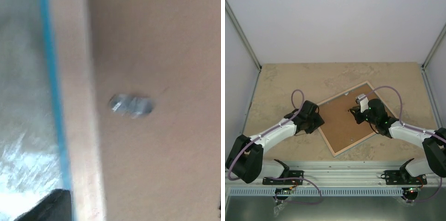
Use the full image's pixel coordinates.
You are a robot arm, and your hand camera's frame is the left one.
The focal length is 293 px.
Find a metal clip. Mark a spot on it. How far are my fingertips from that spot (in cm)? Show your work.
Where the fingertips would meet: pixel (147, 205), depth ≈ 9.5 cm
Metal clip: pixel (131, 104), depth ≈ 15.2 cm
Forward = object depth - fingertip depth = 15.2 - 9.5 = 5.7 cm
Right of the fingertips ≈ -0.8 cm
Down from the fingertips ≈ -3.3 cm
Total distance = sqrt(forward^2 + right^2 + down^2) = sqrt(5.7^2 + (-0.8)^2 + (-3.3)^2) = 6.6 cm
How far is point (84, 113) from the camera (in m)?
0.144
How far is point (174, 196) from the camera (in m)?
0.175
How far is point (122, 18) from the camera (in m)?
0.144
